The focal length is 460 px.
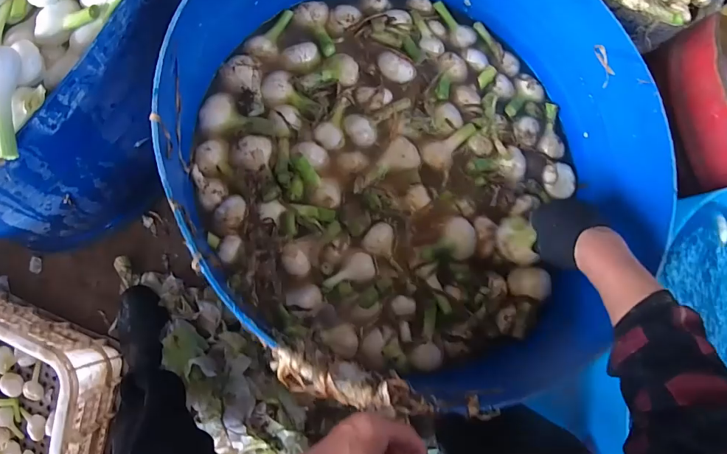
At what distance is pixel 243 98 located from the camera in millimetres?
562

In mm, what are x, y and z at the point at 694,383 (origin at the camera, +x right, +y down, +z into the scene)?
(261, 114, 272)

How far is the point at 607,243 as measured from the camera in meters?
0.419

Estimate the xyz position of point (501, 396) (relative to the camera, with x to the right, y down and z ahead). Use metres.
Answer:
(0.135, 0.164, 0.410)

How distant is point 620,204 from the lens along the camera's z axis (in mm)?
571

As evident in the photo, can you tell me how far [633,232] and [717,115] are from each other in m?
0.341

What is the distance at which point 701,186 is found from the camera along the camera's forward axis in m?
0.697

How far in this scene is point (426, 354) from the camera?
555 millimetres

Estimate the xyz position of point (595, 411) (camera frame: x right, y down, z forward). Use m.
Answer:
(0.279, 0.214, 0.459)

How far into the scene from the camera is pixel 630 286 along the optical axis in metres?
0.376

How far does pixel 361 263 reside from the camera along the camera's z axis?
0.556 m

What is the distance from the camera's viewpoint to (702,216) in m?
0.572

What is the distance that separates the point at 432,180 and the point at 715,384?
430 mm

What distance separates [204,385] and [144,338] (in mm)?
127

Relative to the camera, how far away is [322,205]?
563 mm
